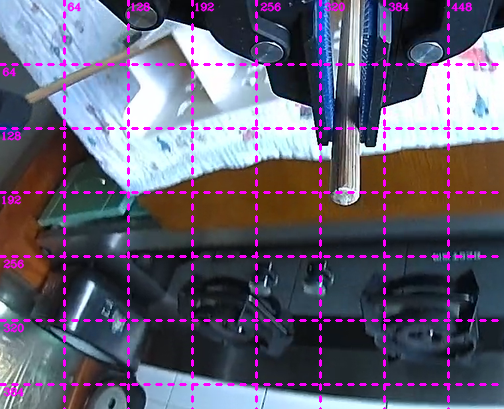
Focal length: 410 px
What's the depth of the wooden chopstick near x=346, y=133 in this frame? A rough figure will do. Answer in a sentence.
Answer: It's 4 in away.
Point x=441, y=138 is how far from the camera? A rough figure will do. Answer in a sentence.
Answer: I'd estimate 15 in.
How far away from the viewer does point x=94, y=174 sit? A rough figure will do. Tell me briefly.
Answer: Depth: 40 in.
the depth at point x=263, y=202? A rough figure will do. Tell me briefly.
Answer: 22 in, roughly.
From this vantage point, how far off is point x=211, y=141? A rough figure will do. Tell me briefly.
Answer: 19 in, roughly.
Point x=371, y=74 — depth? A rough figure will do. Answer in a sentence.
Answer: It's 3 in away.
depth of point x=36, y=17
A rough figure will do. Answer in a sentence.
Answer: That's 16 in.
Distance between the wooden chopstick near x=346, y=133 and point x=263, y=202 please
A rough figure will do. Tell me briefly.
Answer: Best guess: 18 in.
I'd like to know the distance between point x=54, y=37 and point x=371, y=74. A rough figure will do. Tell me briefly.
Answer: Roughly 19 in.
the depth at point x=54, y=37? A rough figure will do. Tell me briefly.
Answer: Looks like 17 in.
